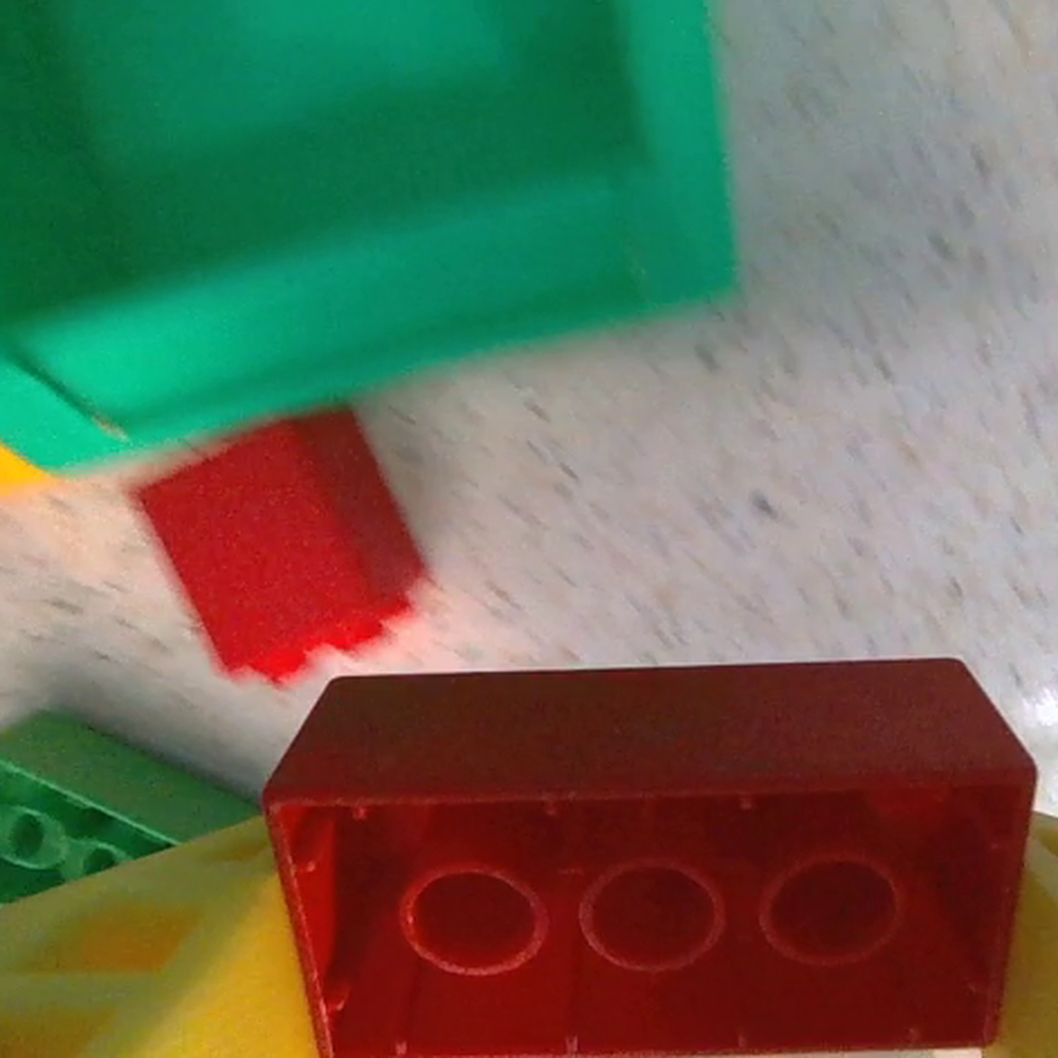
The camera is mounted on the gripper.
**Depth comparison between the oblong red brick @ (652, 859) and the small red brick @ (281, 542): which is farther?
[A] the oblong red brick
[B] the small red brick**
[B] the small red brick

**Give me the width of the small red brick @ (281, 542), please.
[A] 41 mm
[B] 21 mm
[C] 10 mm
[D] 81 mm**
[A] 41 mm

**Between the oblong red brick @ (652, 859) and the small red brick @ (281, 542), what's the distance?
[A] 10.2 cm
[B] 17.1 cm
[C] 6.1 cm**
[A] 10.2 cm

